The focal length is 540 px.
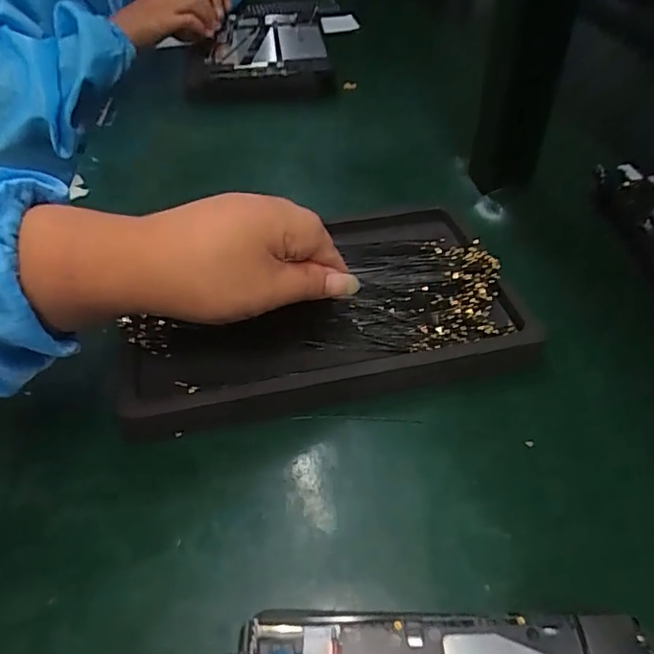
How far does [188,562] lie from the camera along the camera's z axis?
25.1 cm

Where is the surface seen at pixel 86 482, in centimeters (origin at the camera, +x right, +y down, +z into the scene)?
(-12.4, 8.0, 28.0)

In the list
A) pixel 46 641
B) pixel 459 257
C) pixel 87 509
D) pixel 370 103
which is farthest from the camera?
pixel 370 103

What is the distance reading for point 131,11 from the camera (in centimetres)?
56.9

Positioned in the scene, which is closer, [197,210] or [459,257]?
[197,210]

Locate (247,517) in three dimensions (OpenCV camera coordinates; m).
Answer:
(-0.039, 0.093, 0.265)

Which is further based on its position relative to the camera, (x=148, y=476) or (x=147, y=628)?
(x=148, y=476)

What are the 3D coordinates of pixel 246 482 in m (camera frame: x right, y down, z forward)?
(-0.041, 0.080, 0.279)

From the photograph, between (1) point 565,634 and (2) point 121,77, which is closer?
(1) point 565,634

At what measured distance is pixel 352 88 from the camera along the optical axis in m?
0.58

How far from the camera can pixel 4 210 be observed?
0.767 ft

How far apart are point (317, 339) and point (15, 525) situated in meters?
0.18

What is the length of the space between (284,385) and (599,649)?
0.18 meters

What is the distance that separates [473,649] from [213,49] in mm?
629

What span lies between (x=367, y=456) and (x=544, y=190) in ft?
0.85

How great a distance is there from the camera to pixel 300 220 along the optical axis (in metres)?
0.27

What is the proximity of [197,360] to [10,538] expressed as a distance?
125 millimetres

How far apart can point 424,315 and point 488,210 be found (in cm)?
14.3

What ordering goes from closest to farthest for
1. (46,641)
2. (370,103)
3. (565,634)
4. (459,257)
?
(565,634) → (46,641) → (459,257) → (370,103)

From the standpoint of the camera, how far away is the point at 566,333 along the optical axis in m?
0.30

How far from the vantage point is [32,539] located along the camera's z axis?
0.26 meters

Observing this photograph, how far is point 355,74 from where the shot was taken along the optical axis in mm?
564

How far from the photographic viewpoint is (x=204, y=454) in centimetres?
29.1
